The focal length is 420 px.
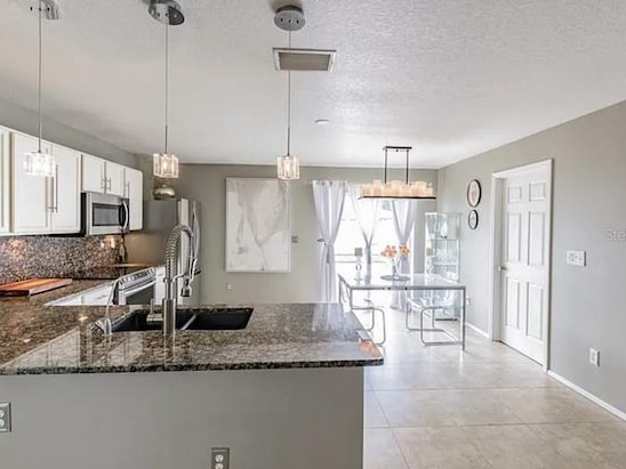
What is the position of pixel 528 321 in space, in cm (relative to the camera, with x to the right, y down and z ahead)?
(231, 93, 453)

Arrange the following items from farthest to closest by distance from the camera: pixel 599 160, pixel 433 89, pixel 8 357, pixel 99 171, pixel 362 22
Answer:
pixel 99 171 > pixel 599 160 > pixel 433 89 > pixel 362 22 > pixel 8 357

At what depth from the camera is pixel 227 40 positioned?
2149 millimetres

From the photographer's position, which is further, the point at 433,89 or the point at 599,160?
the point at 599,160

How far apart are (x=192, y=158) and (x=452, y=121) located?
3.71 metres

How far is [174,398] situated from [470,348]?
3946 mm

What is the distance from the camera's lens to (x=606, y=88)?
2855mm

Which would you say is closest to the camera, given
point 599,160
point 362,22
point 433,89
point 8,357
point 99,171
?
point 8,357

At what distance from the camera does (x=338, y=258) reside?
22.3ft

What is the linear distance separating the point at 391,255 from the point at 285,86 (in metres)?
2.92

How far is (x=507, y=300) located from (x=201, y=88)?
4106 millimetres

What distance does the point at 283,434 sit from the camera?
1.69 metres

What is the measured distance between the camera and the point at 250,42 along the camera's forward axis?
2.17 m

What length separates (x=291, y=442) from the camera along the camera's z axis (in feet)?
5.55

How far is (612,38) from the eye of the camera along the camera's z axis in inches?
81.7

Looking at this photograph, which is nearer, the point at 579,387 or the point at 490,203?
the point at 579,387

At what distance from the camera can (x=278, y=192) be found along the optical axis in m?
6.54

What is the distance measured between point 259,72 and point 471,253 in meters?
4.19

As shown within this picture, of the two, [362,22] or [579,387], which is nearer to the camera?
[362,22]

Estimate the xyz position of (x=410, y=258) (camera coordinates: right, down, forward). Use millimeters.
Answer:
(1611, 396, 6955)

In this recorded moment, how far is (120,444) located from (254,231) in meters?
4.98

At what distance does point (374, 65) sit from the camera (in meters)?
2.45

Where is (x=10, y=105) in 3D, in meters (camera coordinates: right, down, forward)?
(-2.43, -1.04, 3.36)
